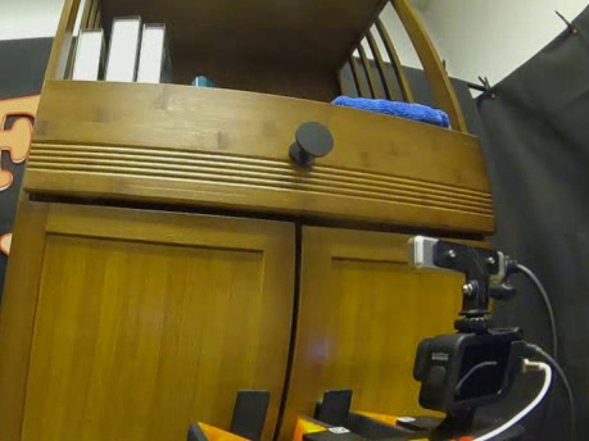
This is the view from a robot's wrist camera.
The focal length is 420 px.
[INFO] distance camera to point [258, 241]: 15.7 in
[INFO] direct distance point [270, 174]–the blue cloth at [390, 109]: 8.9 in
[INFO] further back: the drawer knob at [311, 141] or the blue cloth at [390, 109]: the blue cloth
